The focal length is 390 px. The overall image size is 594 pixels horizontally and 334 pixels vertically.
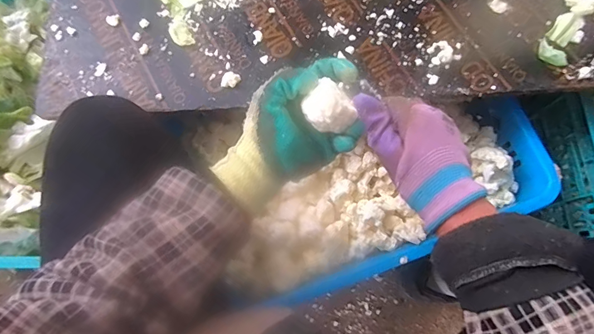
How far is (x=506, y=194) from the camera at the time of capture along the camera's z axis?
0.617 meters

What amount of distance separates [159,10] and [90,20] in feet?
0.332

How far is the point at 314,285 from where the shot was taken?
0.535 meters

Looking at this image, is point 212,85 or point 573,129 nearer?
point 212,85

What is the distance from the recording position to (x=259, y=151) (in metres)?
0.383

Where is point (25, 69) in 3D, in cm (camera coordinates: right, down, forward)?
(-49.8, -17.9, 71.9)

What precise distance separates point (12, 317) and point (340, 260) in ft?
1.375

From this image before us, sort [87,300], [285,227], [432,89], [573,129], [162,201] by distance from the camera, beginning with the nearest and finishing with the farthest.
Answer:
[87,300] → [162,201] → [432,89] → [285,227] → [573,129]

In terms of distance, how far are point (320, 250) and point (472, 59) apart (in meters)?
0.334

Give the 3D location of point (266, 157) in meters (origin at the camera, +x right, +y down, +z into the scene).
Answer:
(-0.030, -0.009, 0.385)

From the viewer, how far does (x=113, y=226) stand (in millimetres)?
345

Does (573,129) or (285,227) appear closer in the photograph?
(285,227)

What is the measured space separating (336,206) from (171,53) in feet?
1.058

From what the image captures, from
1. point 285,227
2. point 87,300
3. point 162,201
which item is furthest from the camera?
point 285,227

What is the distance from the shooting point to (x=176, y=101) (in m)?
0.519

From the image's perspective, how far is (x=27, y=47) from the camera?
72.6 centimetres

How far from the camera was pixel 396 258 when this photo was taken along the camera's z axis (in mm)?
538

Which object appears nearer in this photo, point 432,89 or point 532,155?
point 432,89

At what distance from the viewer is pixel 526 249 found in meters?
0.286

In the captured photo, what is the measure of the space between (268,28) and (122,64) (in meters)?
0.206

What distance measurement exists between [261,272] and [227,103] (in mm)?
244

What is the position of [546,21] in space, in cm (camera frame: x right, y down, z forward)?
(33.7, -19.6, 52.9)

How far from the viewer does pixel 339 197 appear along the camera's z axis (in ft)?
1.904
